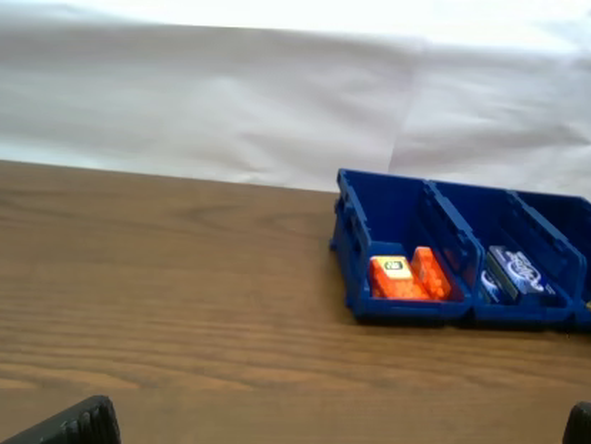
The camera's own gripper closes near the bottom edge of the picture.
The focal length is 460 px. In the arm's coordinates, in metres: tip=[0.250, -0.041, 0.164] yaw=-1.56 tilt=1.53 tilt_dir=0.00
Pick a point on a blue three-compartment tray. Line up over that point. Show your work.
Blue three-compartment tray: pixel (354, 257)
Going straight down, the gripper lands: below the picture
Gap right in the picture ≈ 0.023 m
Gap up in the picture ≈ 0.286 m
Picture right, in the arm's axes = (cos(yaw), sin(yaw)) = (cos(-1.56), sin(-1.56)) = (0.011, -1.000)
Picture up, in the arm's axes = (-sin(yaw), cos(yaw)) = (1.000, 0.011)
Move = gap right × picture right + gap up × picture up = 0.023 × (0.011, -1.000) + 0.286 × (1.000, 0.011) = (0.286, -0.020) m
New position = tip + move = (0.250, -0.041) + (0.286, -0.020) = (0.536, -0.061) m
Distance to move = √(0.286² + (-0.020)²) = 0.287 m
Already lined up (within 0.02 m)? 0.287 ≥ 0.02, so no
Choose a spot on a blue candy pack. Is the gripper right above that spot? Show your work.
Blue candy pack: pixel (513, 271)
Going straight down, the gripper lands: below the picture
Gap right in the picture ≈ 0.172 m
Gap up in the picture ≈ 0.313 m
Picture right, in the arm's axes = (cos(yaw), sin(yaw)) = (cos(-1.56), sin(-1.56)) = (0.011, -1.000)
Picture up, in the arm's axes = (-sin(yaw), cos(yaw)) = (1.000, 0.011)
Move = gap right × picture right + gap up × picture up = 0.172 × (0.011, -1.000) + 0.313 × (1.000, 0.011) = (0.315, -0.169) m
New position = tip + move = (0.250, -0.041) + (0.315, -0.169) = (0.565, -0.210) m
Distance to move = √(0.315² + (-0.169)²) = 0.357 m
Lined up (within 0.02 m)? 0.357 ≥ 0.02, so no
